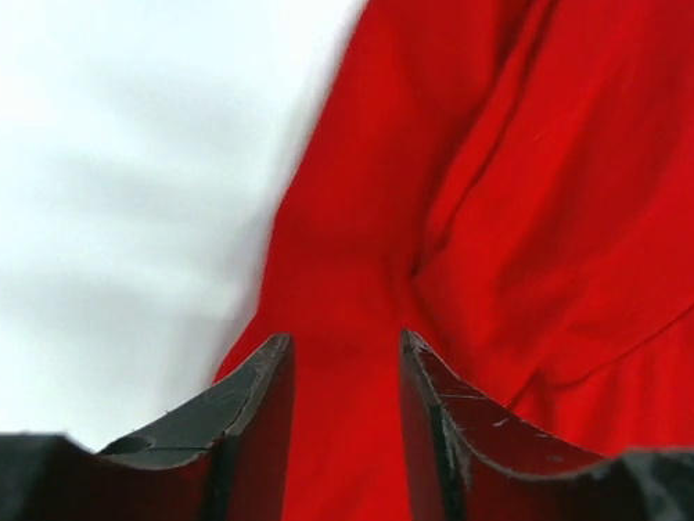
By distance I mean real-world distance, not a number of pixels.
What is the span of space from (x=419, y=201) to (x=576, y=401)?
100mm

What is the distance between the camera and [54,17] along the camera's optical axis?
0.161m

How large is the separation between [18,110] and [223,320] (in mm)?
92

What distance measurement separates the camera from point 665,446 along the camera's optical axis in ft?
0.699

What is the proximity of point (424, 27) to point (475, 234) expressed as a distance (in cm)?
6.8

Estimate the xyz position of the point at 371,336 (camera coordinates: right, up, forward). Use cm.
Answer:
(0.9, -2.6, 18.8)

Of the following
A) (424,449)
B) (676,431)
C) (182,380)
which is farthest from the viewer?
(676,431)

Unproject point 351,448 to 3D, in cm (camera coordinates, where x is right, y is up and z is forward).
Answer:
(0.1, -6.9, 19.6)

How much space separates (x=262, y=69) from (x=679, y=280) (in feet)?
0.541

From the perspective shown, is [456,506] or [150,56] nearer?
[456,506]

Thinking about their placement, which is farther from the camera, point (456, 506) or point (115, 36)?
point (115, 36)

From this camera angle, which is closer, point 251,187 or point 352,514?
point 251,187

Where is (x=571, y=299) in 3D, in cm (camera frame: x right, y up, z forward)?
(8.0, -1.4, 19.4)

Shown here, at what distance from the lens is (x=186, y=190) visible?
0.577 ft

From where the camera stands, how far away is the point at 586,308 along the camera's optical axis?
0.195m

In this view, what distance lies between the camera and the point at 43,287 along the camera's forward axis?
0.583 ft

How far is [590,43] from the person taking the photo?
17.7 cm

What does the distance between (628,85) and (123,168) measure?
0.168 meters

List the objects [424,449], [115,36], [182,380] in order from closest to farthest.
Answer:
[424,449]
[115,36]
[182,380]

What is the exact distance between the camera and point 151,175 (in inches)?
6.84

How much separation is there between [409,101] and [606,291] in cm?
9.9

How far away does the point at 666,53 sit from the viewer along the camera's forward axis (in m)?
0.181

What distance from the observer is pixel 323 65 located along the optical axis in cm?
17.2
